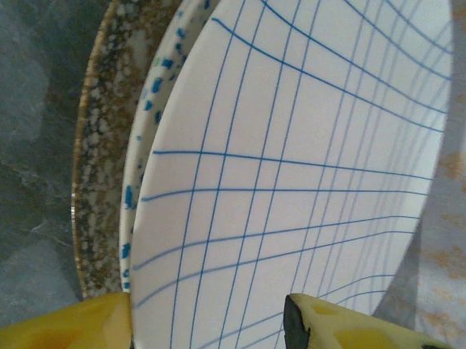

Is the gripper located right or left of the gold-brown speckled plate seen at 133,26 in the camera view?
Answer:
right
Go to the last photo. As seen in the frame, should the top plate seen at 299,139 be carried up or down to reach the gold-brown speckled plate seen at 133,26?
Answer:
up
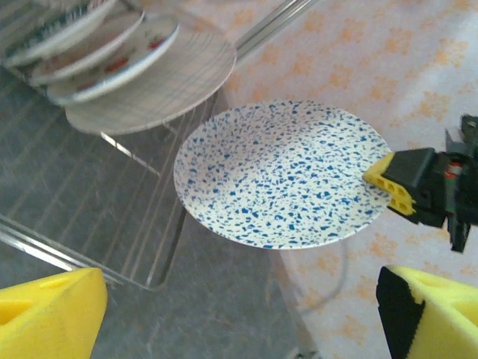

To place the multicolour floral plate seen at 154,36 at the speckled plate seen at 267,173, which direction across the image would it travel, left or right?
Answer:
right
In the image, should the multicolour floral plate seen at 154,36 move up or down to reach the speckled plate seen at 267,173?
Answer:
down
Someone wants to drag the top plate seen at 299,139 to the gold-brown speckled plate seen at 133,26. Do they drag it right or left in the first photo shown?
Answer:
left
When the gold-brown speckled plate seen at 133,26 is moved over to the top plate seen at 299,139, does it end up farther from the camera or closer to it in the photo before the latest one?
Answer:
farther
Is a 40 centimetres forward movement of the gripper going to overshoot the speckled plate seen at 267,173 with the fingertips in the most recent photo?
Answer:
yep
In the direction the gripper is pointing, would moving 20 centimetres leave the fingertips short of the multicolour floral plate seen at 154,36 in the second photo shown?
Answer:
yep
